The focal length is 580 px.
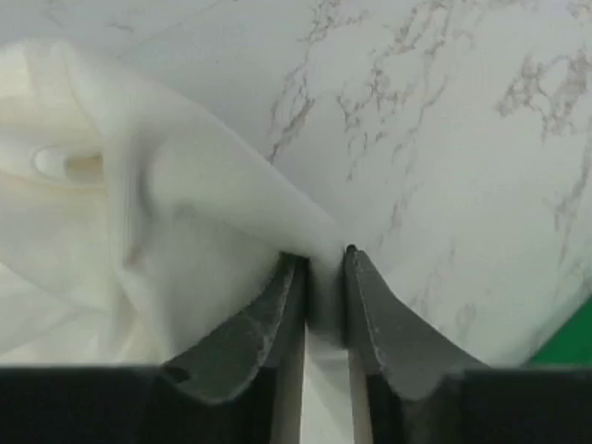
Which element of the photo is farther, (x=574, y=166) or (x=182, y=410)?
(x=574, y=166)

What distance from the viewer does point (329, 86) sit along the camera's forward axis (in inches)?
13.59

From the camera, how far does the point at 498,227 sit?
41.9cm

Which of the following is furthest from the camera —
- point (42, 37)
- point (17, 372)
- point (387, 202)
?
point (387, 202)

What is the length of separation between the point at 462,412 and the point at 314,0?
32.5cm

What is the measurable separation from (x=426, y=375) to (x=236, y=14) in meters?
0.280

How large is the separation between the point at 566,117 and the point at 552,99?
2.0 cm

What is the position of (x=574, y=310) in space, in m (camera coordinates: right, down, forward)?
(0.232, 0.073, 0.470)

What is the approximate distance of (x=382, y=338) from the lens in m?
0.091

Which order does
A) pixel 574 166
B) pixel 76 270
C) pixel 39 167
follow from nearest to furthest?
1. pixel 39 167
2. pixel 76 270
3. pixel 574 166

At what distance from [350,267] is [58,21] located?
0.226 meters

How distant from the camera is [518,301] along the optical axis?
443mm

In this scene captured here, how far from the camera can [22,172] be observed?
23.0cm

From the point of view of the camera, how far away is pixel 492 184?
408 mm

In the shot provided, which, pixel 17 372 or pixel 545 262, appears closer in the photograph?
pixel 17 372

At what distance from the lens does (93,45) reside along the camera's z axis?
0.294 metres

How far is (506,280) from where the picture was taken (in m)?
0.434

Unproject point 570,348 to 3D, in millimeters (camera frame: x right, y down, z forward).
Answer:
(215, 99, 444)

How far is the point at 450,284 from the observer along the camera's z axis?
0.415 metres

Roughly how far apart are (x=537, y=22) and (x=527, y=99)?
5.4cm

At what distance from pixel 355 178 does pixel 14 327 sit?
206 millimetres

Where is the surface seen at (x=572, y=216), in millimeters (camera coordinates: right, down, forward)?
(219, -4, 445)

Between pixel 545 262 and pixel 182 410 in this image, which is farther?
pixel 545 262
